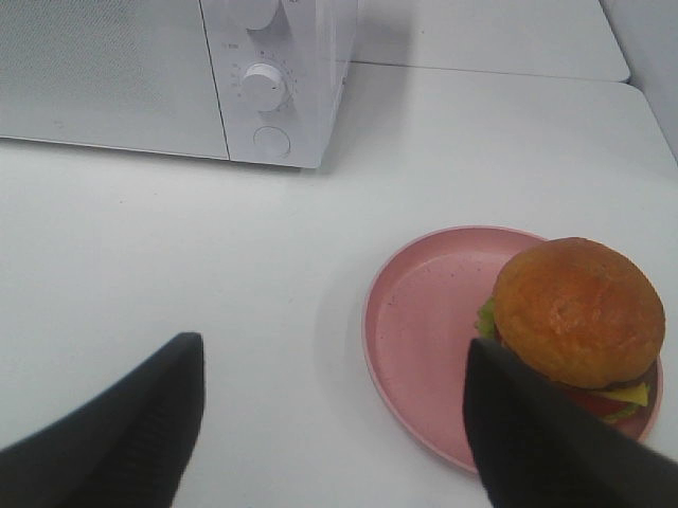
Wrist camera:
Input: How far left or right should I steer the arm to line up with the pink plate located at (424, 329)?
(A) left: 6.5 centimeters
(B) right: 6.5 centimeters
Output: B
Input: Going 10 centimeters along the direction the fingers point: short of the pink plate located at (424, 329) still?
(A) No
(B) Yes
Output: B
